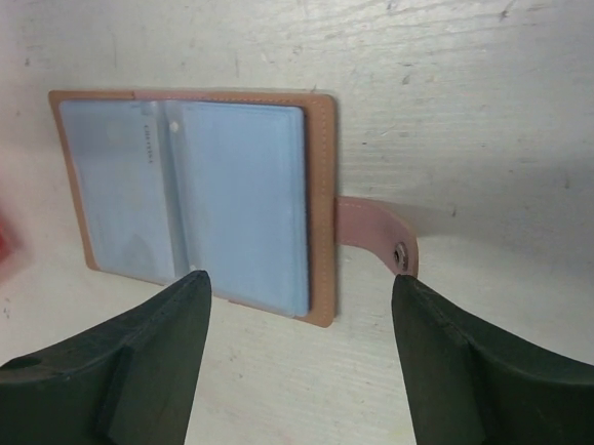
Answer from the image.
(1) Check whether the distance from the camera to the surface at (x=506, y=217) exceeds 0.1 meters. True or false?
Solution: true
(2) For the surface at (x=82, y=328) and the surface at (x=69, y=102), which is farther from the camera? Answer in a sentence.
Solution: Of the surface at (x=82, y=328) and the surface at (x=69, y=102), the one with the larger depth is the surface at (x=82, y=328).
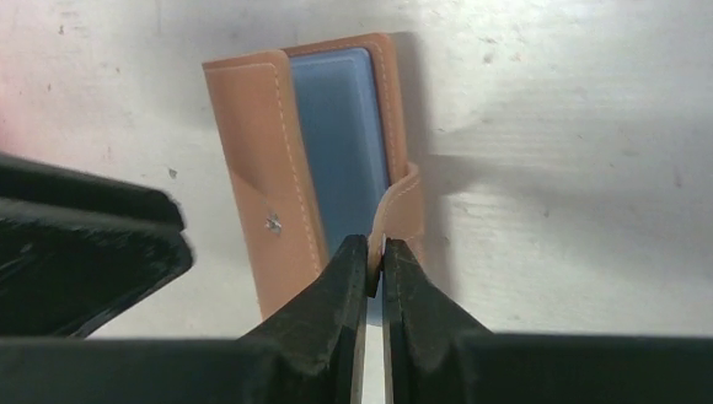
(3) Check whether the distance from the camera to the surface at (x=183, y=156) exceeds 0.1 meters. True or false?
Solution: true
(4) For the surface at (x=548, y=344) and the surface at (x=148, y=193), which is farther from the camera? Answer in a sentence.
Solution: Of the surface at (x=548, y=344) and the surface at (x=148, y=193), the one with the larger depth is the surface at (x=148, y=193).
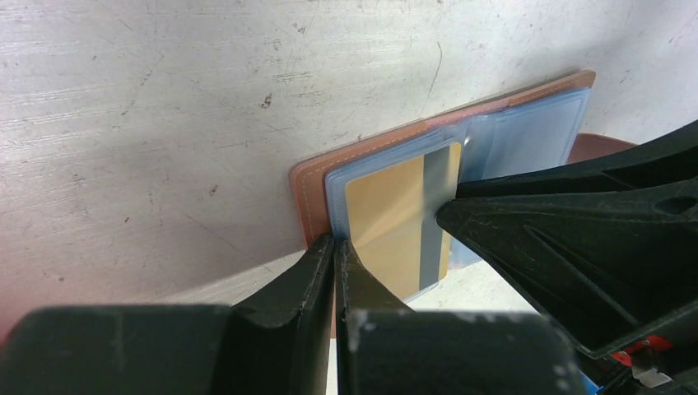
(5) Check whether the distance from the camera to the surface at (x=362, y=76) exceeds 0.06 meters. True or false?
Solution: true
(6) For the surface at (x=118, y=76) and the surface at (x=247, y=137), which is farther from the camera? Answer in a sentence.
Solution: Of the surface at (x=118, y=76) and the surface at (x=247, y=137), the one with the larger depth is the surface at (x=247, y=137).
